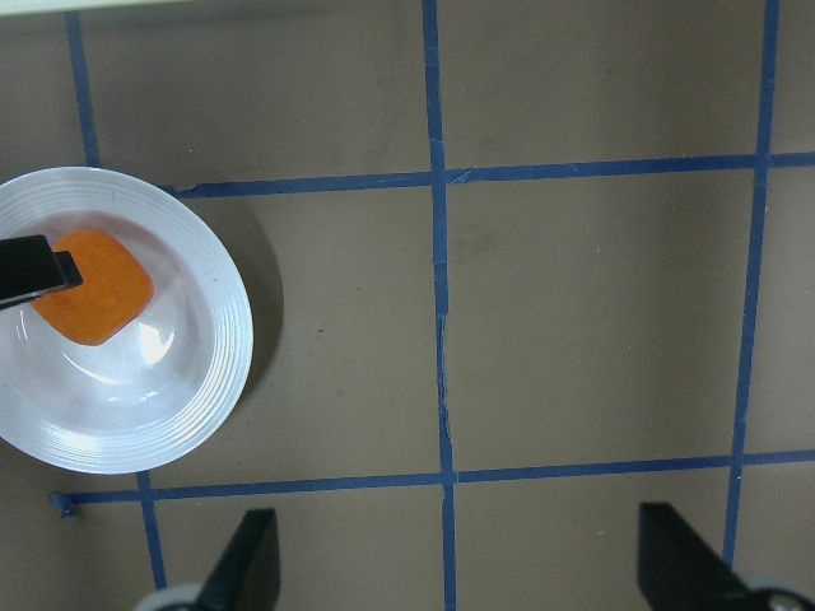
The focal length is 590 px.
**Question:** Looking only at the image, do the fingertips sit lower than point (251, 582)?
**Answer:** No.

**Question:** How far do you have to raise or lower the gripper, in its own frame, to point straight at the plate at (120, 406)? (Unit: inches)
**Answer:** Down 2.0 inches.

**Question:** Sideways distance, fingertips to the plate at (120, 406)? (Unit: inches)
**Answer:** Left 9.2 inches.

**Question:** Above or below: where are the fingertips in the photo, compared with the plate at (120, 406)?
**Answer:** Below.

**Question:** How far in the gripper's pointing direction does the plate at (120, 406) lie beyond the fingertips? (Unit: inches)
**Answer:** 11.2 inches.

